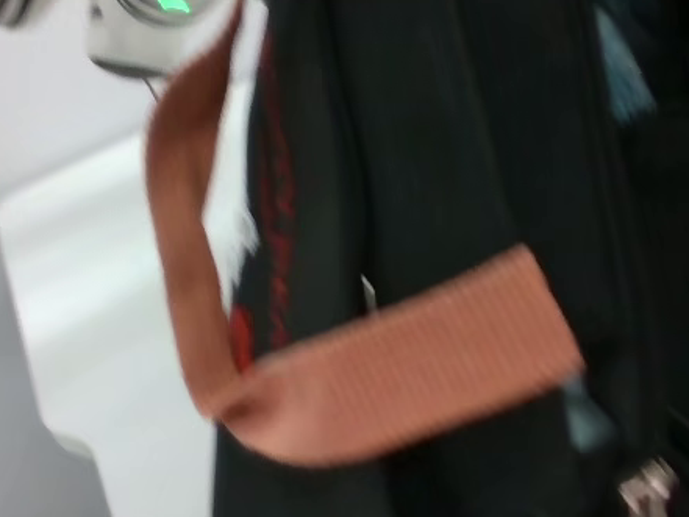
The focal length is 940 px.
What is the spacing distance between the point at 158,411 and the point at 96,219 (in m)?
0.292

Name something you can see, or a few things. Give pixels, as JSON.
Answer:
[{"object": "zipper", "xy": [642, 374]}]

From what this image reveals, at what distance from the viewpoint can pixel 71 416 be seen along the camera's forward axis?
1.926 feet

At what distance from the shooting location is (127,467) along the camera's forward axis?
53.0 cm

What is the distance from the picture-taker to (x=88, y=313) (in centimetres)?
68.1

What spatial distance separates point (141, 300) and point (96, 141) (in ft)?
1.019

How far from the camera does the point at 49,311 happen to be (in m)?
0.701

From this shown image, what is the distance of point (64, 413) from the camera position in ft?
1.941

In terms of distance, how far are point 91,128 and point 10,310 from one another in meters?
0.207

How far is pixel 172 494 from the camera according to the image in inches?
19.66

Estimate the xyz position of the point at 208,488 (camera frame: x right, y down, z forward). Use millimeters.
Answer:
(-72, 122, 499)

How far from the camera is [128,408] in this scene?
57.3cm

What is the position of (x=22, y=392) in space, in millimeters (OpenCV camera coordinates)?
(-344, 144, 1013)

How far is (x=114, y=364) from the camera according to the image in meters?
0.615
